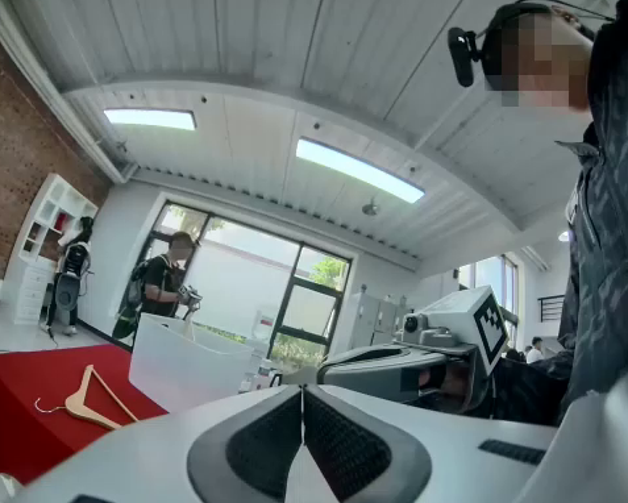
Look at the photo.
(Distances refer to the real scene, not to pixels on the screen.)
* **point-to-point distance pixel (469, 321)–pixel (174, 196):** 14 feet
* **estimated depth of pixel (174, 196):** 11 feet
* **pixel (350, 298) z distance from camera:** 10 feet
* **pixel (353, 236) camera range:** 12 feet
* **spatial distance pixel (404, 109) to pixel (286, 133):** 4 feet
